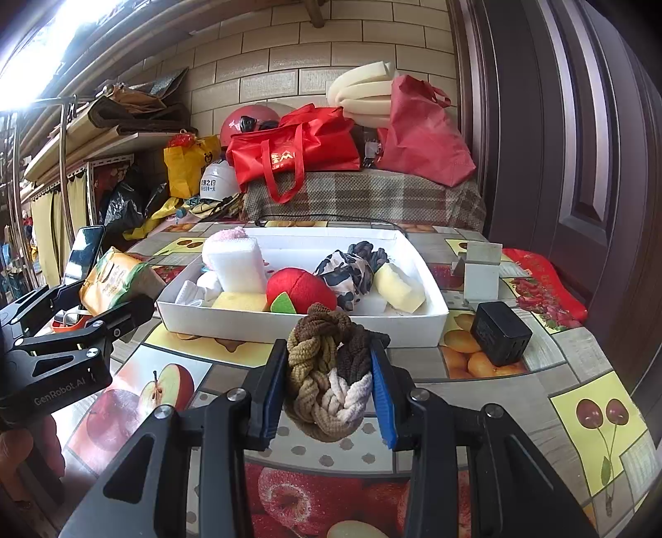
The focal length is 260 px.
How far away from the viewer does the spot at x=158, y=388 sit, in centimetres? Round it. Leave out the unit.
17
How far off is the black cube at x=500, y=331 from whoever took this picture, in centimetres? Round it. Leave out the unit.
19
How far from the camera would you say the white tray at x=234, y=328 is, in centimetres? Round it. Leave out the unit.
23
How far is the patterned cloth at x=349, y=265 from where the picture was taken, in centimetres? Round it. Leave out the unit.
26
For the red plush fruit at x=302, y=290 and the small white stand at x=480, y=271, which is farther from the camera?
small white stand
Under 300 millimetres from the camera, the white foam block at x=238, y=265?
yes
